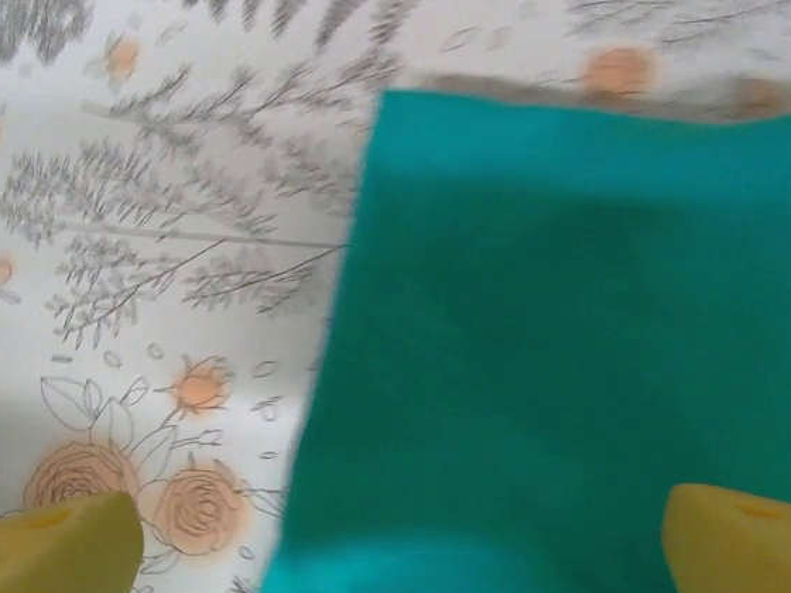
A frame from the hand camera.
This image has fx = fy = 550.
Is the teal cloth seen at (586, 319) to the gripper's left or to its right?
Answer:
Right!
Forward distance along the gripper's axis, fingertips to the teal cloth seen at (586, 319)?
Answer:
6.3 centimetres along the approach axis.
